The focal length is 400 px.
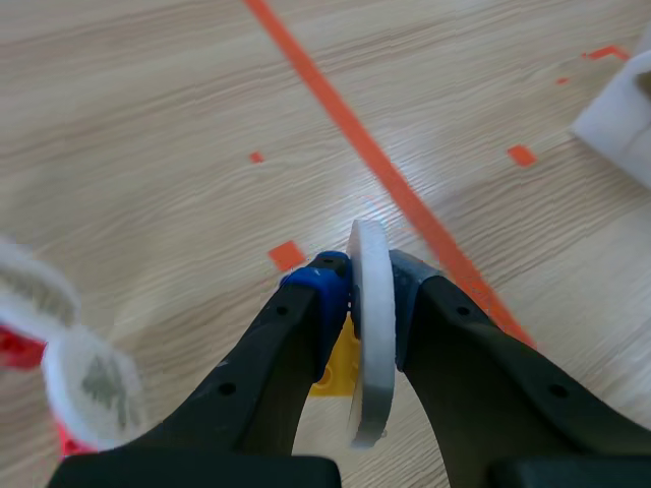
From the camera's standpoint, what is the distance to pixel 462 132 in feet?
1.122

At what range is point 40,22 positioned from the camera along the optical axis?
0.373 m

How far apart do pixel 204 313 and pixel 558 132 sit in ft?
1.089

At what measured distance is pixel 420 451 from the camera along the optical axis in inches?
8.62

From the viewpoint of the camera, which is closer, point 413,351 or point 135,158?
point 413,351

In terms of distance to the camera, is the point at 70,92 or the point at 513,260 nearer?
the point at 513,260

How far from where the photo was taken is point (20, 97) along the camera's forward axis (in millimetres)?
326

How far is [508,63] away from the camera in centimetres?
39.5

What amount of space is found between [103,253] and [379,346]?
0.729 ft

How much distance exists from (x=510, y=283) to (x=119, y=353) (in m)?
0.253

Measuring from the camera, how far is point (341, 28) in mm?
402

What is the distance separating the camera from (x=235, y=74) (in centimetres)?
35.7

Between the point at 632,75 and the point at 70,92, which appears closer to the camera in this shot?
the point at 632,75

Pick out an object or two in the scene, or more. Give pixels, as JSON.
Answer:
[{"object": "yellow brick", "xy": [341, 364]}]

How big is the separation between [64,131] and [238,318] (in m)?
0.214

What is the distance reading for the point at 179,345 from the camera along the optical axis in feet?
0.780

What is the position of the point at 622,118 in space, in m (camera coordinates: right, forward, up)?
(0.233, 0.315, 0.106)

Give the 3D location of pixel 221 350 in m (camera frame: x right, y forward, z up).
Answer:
(-0.064, 0.237, -0.059)
